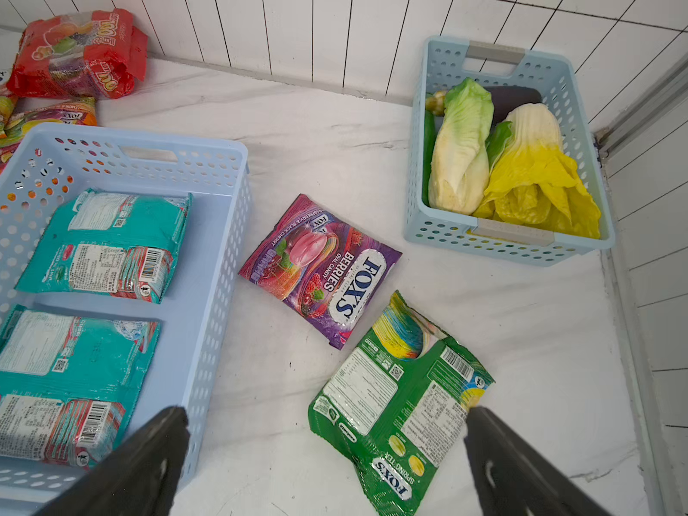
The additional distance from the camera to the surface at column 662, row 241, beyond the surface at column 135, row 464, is 36.0 cm.
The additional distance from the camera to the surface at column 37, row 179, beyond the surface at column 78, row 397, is 5.2 cm.
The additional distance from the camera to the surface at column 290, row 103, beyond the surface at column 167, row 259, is 15.1 cm.
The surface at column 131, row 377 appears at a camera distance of 28.5 cm.
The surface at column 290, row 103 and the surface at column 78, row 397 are 45.2 cm apart.
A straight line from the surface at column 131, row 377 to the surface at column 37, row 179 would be 24.8 cm long.
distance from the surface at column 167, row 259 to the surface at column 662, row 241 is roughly 64.9 cm
